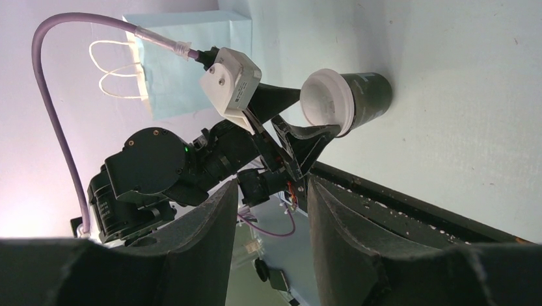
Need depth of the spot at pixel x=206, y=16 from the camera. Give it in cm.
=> About 63.9cm
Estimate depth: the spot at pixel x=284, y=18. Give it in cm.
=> About 56.4cm
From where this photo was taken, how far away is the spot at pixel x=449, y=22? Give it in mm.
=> About 307mm
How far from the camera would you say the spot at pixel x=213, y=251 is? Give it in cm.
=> About 8.9cm
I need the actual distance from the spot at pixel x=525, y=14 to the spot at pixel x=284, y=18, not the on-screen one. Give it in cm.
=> About 40.1cm
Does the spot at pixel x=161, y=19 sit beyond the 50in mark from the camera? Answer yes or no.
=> No
